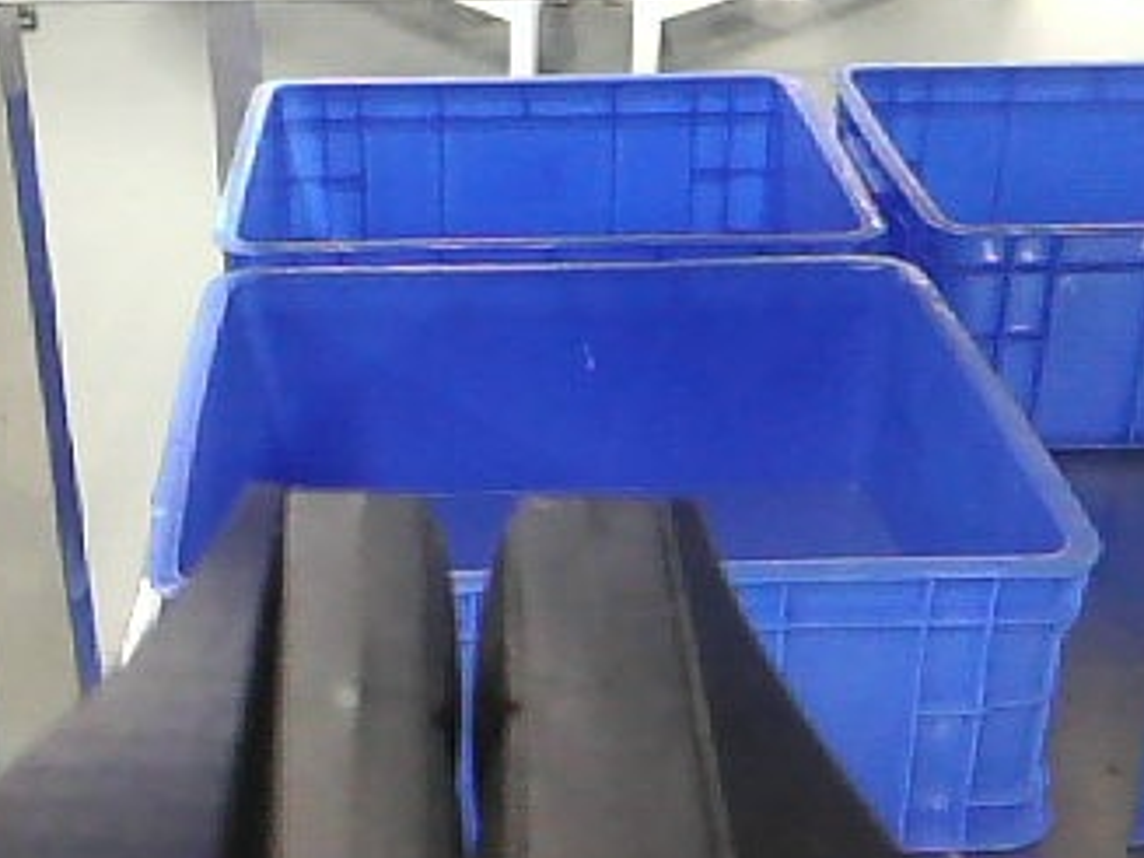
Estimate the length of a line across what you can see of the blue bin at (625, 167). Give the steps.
Physical size ≈ 42.2 cm
Endpoints: (231, 174), (847, 164)
Apparent size = √((847 - 231)² + (174 - 164)²) = 616 px
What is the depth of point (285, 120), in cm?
132.3
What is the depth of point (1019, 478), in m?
0.851
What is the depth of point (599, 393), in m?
1.046
